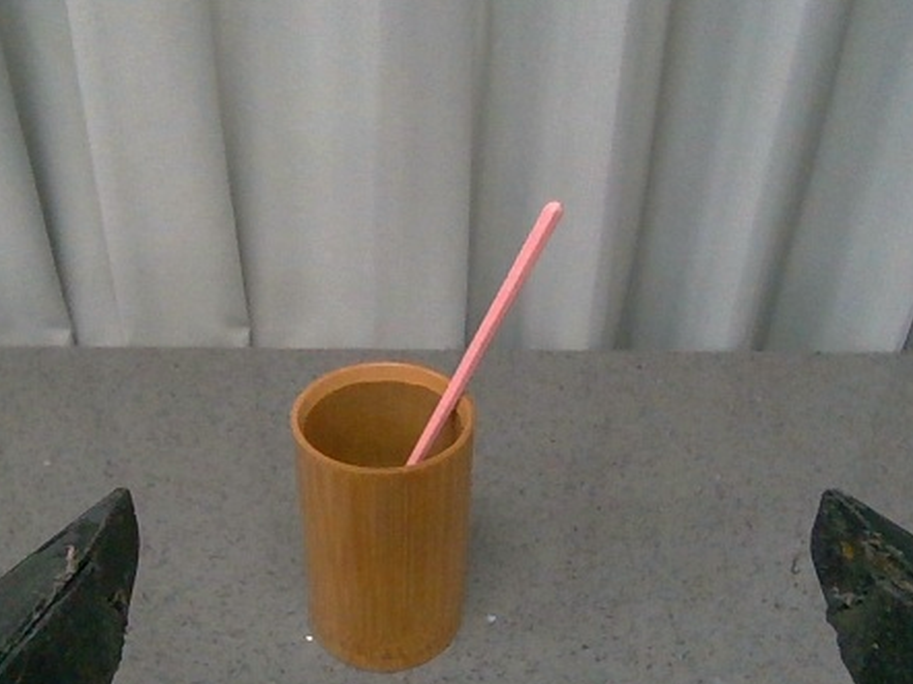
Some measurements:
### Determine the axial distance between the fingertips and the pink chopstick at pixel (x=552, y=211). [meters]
0.26 m

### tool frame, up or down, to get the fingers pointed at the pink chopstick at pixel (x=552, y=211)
Down

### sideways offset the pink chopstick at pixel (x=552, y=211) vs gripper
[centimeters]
Right by 6 cm

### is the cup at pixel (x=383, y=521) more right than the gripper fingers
No

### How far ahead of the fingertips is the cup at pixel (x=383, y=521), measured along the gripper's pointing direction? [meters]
0.18 m

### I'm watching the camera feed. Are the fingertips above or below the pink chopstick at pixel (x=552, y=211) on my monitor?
Below

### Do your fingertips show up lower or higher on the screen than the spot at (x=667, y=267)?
Lower

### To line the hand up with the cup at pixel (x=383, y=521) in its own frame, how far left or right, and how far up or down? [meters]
Left by 0.01 m, down by 0.18 m

